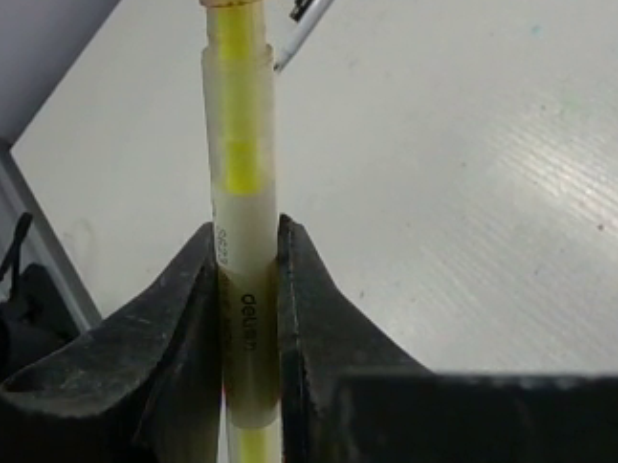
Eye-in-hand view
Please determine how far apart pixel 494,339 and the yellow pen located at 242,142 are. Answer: About 331 mm.
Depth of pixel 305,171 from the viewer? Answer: About 517 mm.
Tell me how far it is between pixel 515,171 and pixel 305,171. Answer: About 148 mm.
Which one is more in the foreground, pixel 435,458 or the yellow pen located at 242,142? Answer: Pixel 435,458.
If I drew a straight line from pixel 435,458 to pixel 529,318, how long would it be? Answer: About 388 mm.
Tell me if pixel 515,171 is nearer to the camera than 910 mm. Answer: Yep.
